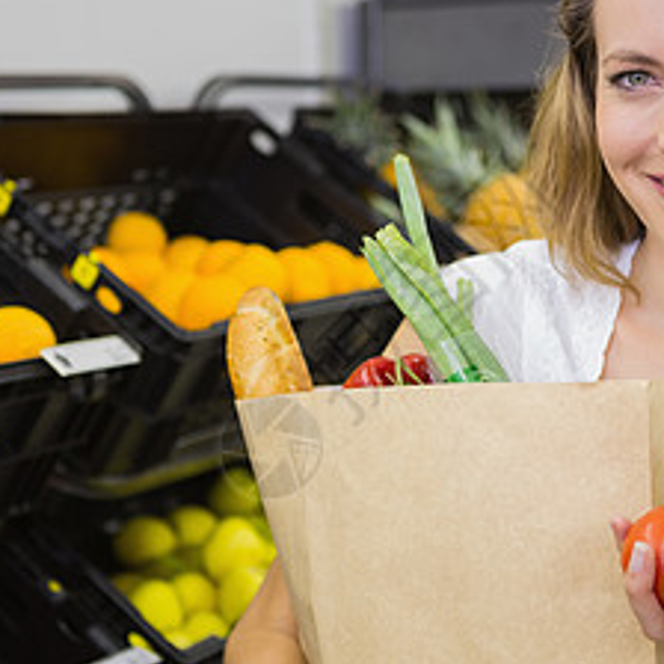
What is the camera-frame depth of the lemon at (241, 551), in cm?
226.4
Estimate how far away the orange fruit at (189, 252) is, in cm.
221.3
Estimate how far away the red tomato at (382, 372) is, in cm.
110.0
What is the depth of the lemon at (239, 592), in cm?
218.4
